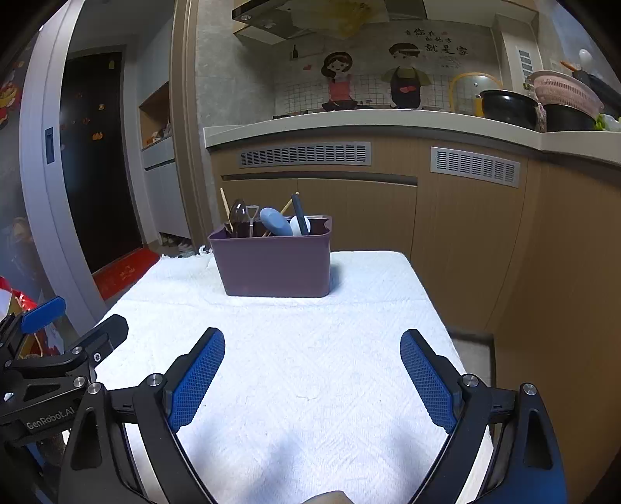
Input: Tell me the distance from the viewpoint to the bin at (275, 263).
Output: 0.346 m
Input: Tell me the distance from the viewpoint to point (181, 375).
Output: 0.071 m
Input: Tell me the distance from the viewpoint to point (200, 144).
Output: 0.960 m
